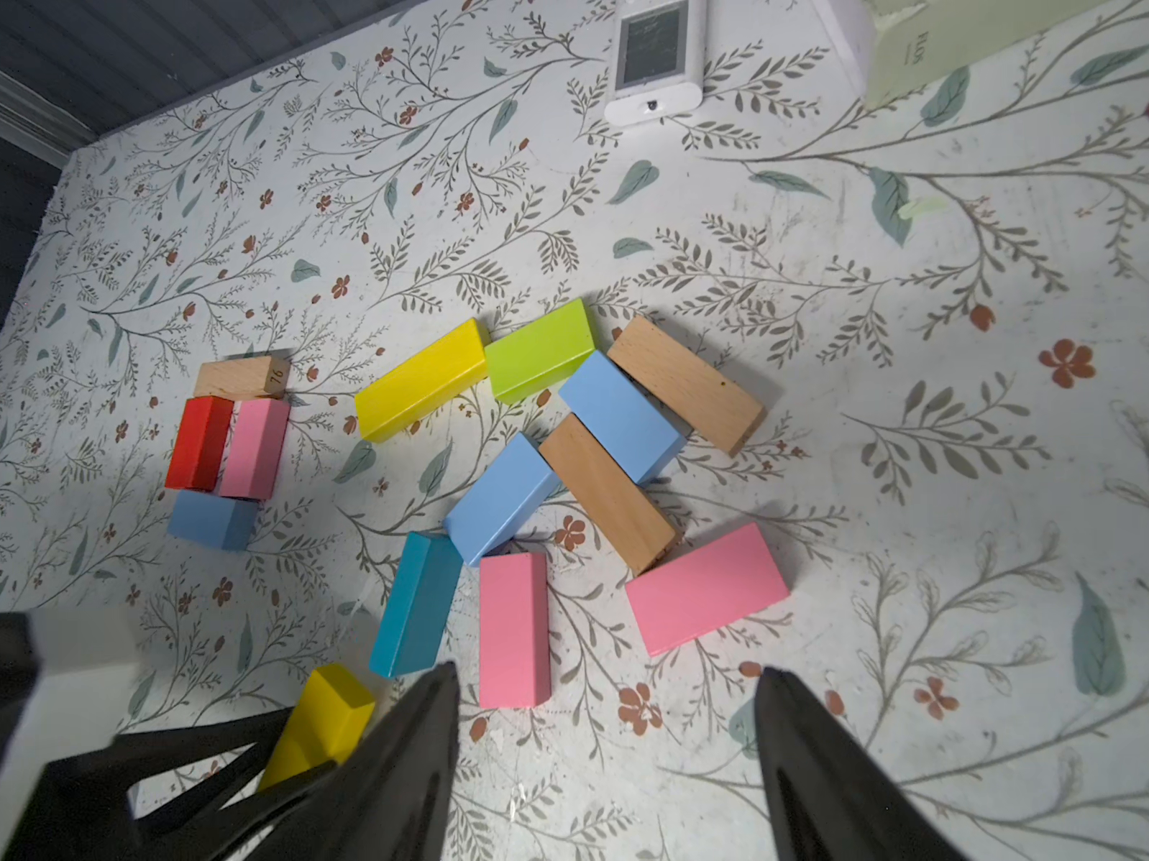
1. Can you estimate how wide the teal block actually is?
approx. 3.0 centimeters
